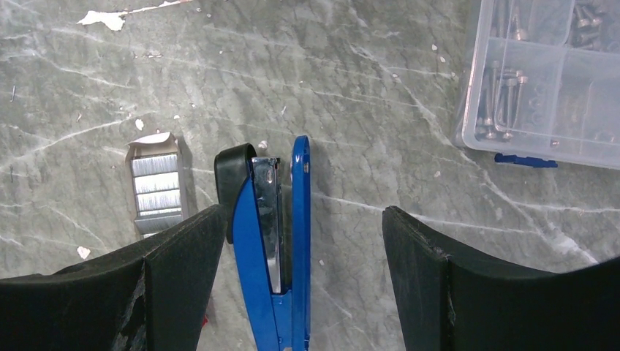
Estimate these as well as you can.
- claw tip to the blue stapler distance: 3.0 inches
